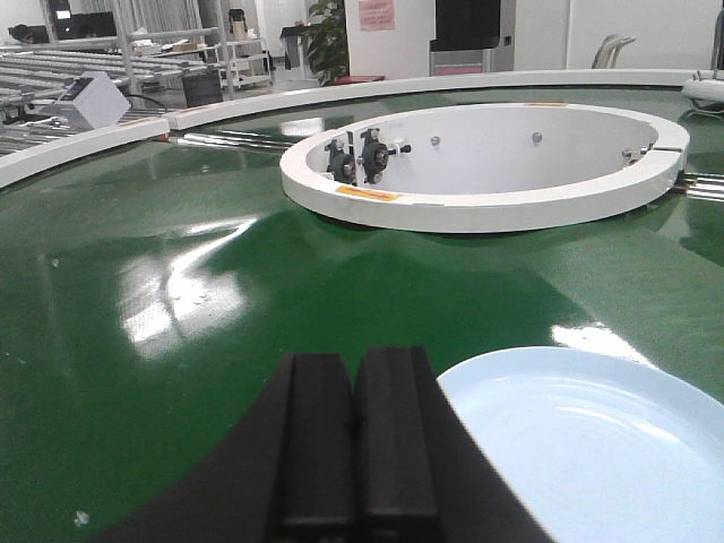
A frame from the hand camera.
the surface at (460,180) distance from viewpoint (cm): 116
the surface at (648,393) distance from viewpoint (cm): 34
the surface at (33,170) distance from viewpoint (cm): 102
the surface at (251,510) distance from viewpoint (cm): 7
the surface at (635,393) distance from viewpoint (cm): 34
the surface at (496,296) distance from viewpoint (cm): 49
depth to the surface at (85,145) (cm): 113
measured distance the surface at (648,393) to the surface at (496,296) (cm): 16
